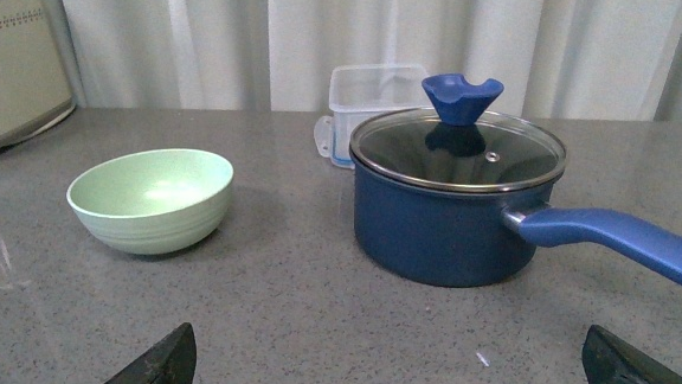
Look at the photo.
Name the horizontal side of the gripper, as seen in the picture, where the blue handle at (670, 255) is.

right

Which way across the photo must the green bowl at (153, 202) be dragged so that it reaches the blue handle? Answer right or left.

right

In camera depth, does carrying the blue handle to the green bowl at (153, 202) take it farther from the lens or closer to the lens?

farther

